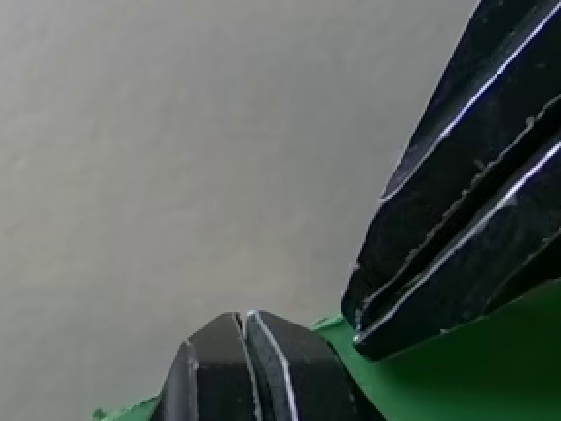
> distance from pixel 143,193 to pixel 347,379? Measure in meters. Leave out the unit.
0.05
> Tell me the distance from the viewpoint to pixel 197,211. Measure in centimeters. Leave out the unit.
11
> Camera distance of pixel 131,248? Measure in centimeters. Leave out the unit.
11
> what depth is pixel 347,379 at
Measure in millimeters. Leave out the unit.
76
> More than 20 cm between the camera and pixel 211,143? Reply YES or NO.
NO
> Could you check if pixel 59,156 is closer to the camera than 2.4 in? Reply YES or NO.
NO
